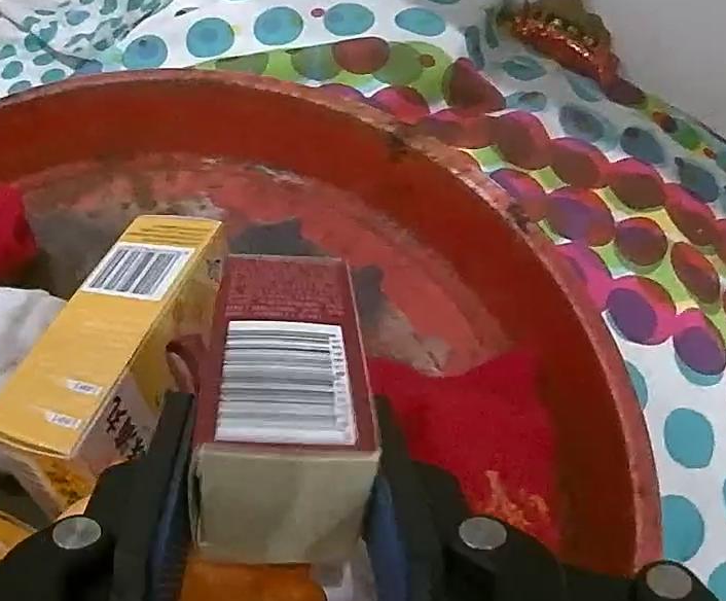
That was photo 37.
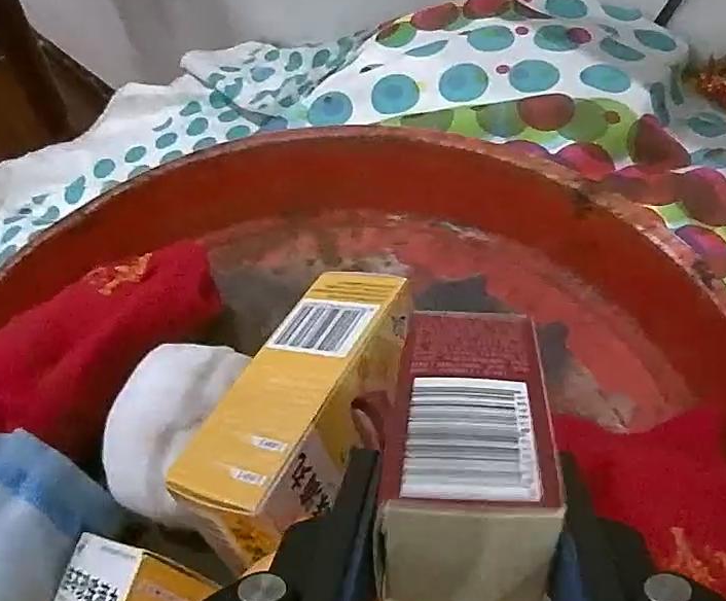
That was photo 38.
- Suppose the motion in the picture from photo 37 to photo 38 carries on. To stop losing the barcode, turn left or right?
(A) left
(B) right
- (B)
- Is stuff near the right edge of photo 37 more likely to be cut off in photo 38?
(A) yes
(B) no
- (A)
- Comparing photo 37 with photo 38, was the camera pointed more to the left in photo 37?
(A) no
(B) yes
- (A)
